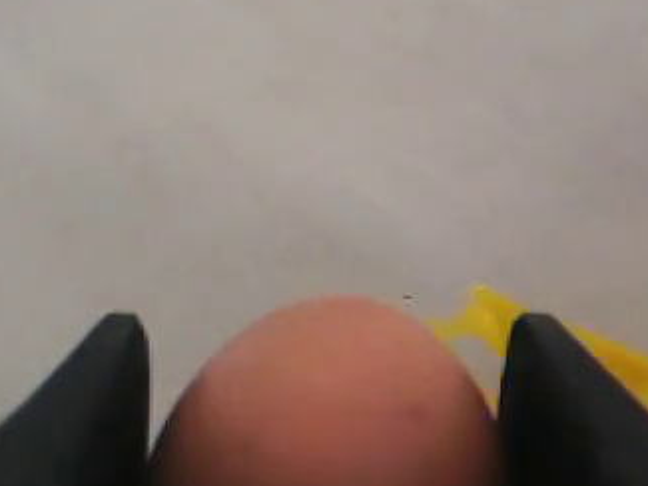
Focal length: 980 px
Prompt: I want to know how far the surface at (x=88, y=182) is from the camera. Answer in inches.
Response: 15.1 inches

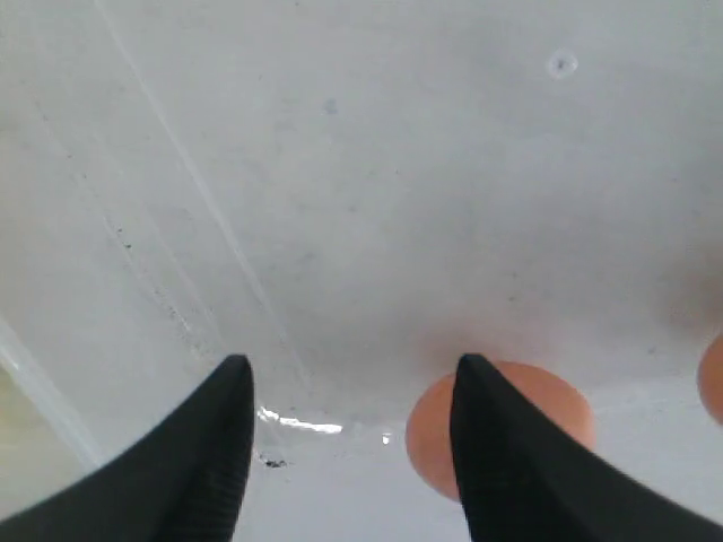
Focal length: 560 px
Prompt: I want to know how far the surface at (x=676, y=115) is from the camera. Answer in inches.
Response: 6.0 inches

